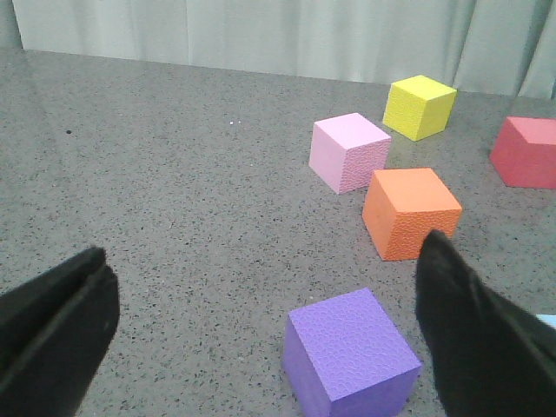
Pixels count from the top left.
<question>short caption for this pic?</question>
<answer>Colored cubes on a speckled gray surface</answer>
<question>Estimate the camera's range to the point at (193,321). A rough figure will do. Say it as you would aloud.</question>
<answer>Three hundred twenty-nine millimetres.</answer>
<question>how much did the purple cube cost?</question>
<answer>Can't tell the price of the purple cube from a photo.</answer>
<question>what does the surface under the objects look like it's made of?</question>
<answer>It looks like speckled stone, maybe granite or a similar laminate.</answer>
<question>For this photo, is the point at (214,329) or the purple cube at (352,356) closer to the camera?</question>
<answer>The purple cube at (352,356).</answer>
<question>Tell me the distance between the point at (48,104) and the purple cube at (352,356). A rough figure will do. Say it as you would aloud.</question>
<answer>Five hundred forty-five millimetres.</answer>
